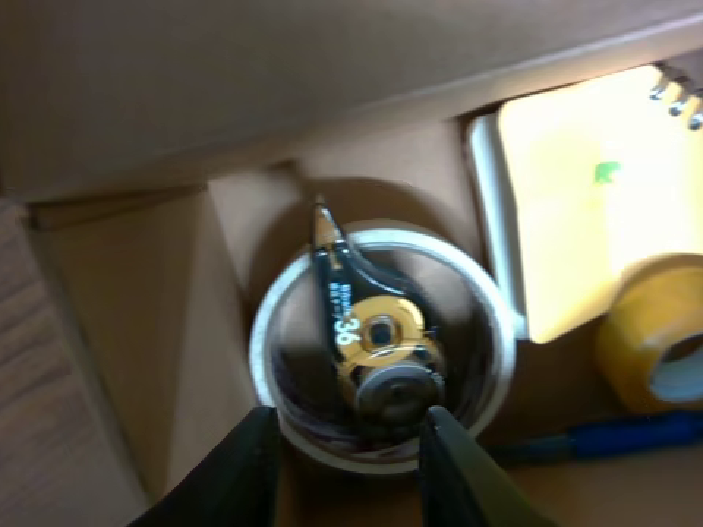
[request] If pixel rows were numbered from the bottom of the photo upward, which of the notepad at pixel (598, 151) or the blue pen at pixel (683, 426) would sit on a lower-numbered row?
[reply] The blue pen.
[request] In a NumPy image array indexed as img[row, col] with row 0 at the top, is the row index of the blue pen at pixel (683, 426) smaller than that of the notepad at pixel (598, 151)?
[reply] No.
